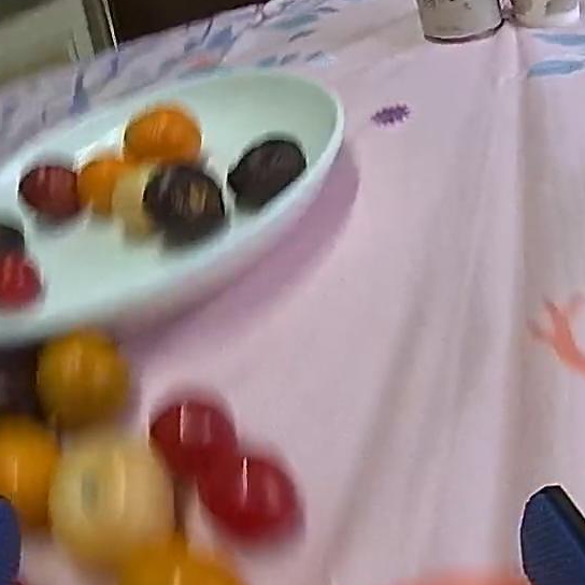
Input: If you index the photo as a matrix with rows counted from the top, does the orange at (163, 134) sit in an earlier row than the red cherry tomato at (247, 494)?
Output: yes
Input: Which way should the camera pan to push the orange at (163, 134) out of the frame as quickly as possible: right or left?
Output: right
Input: If a point cloud filter discards everything nearer than a cutoff distance, which of the orange at (163, 134) or the red cherry tomato at (247, 494) could survive while the other is cut?
Output: the orange
